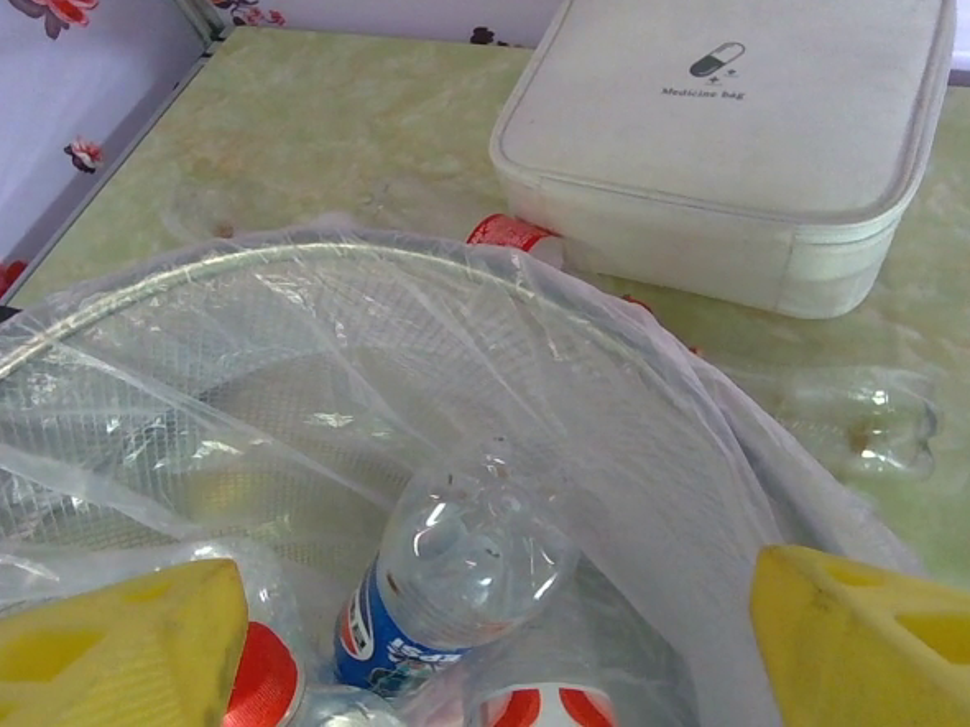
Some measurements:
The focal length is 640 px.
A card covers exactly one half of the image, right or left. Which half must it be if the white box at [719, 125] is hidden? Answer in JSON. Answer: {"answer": "right"}
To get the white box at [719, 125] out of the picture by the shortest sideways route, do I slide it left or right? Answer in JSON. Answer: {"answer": "right"}
